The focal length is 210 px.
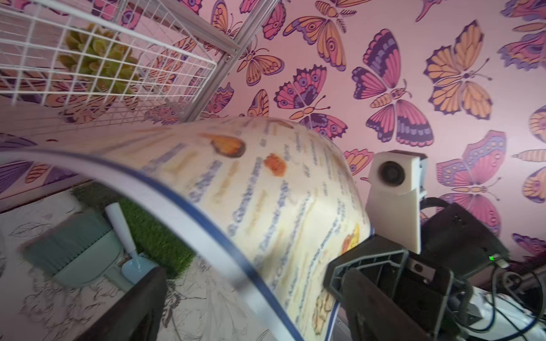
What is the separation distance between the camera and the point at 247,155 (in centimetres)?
11.2

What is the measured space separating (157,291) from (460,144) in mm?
780

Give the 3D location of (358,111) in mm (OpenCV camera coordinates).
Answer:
(248, -164, 638)

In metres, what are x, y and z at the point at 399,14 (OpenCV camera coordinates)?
(0.324, -0.379, 0.559)

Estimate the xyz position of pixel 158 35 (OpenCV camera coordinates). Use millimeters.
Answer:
(-224, -246, 384)

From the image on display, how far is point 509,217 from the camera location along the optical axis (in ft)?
2.127

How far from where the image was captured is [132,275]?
15.74 inches

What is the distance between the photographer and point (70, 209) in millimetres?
395

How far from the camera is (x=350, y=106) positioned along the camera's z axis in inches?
25.13

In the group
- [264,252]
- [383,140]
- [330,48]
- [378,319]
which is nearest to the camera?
[378,319]

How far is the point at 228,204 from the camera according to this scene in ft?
0.283

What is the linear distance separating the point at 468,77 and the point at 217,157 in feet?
2.435

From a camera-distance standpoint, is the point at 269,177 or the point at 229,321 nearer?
the point at 269,177

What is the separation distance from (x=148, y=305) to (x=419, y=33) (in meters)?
0.748

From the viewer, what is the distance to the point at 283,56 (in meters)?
0.630

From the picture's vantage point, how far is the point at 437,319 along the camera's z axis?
0.577ft

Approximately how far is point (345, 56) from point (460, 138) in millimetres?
375

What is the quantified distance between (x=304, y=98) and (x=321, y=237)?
1.890 feet

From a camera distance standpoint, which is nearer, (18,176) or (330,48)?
(18,176)

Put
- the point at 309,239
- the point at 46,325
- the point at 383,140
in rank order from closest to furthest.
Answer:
the point at 309,239 < the point at 46,325 < the point at 383,140

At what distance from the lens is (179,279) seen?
0.479m

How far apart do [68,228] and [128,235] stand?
10.0cm

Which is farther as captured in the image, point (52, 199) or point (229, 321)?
point (229, 321)
